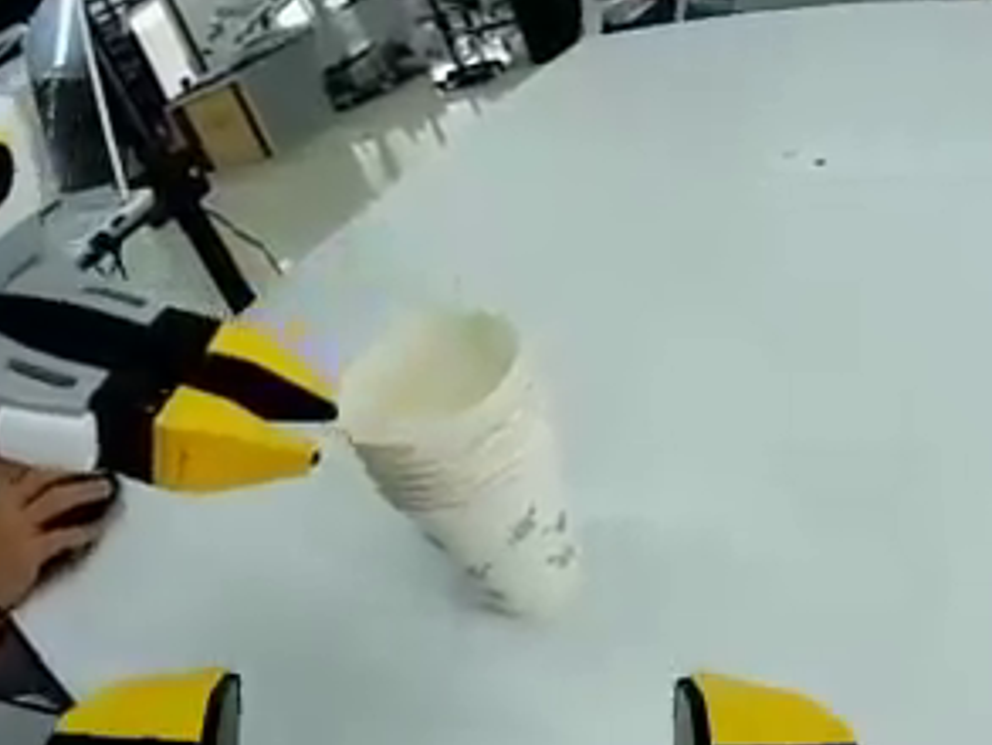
Question: Planning a pinch grasp: is the cup at (x=451, y=452) narrower than the 5 inches finger gap? True or false?
Answer: true

Question: In the real world, how long is the cup at (x=451, y=452)? Reply in plain English.
Answer: It's about 5.0 inches long.

